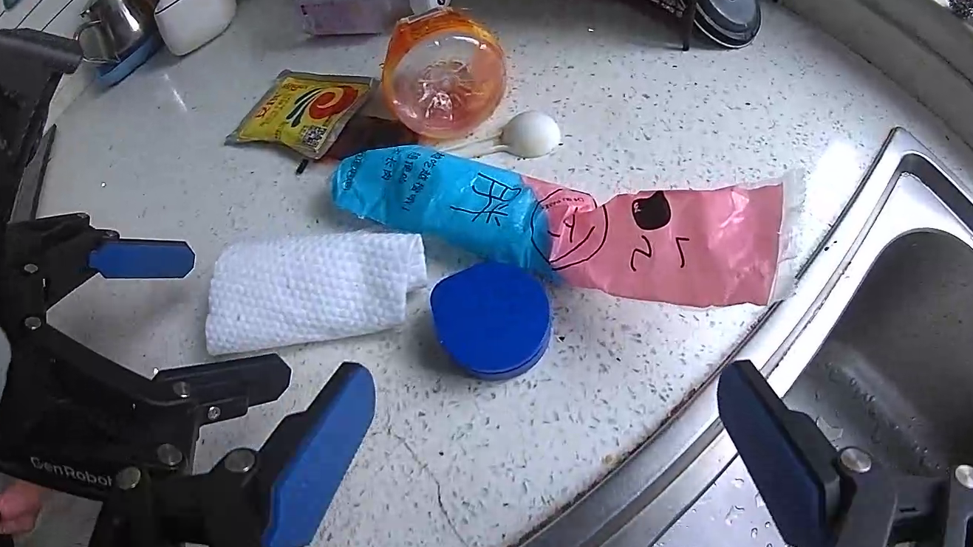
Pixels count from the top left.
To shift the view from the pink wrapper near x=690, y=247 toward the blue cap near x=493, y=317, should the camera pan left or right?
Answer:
Left
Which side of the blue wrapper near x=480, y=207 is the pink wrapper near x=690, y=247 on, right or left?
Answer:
Right
